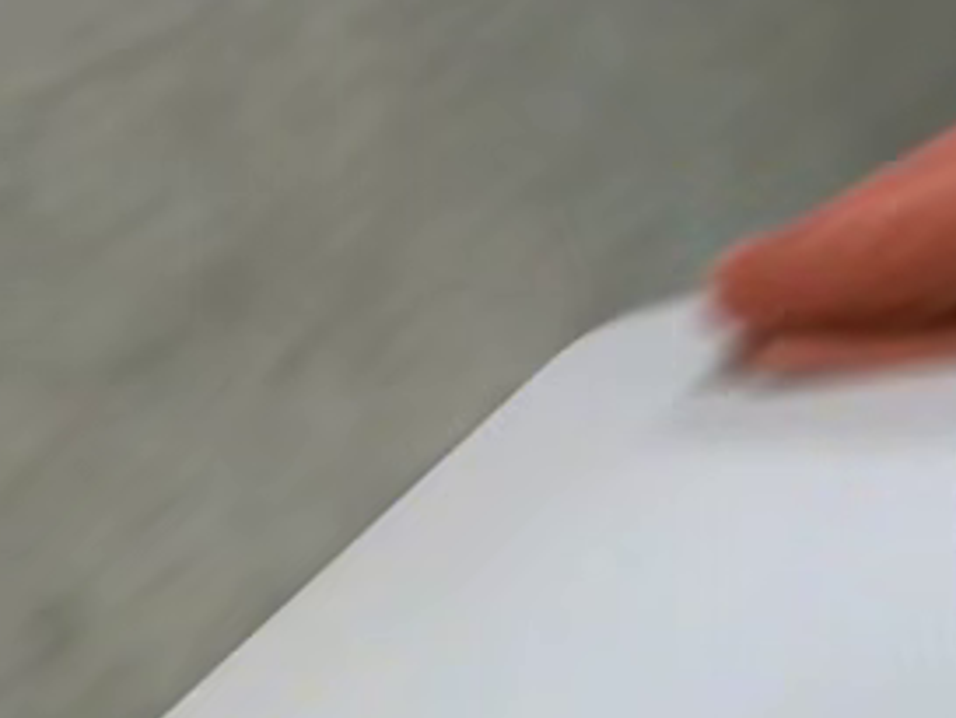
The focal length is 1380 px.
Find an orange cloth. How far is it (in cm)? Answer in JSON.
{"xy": [933, 260], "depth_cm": 58.6}
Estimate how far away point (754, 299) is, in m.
0.671
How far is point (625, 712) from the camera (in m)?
0.479
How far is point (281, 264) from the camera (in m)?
0.799
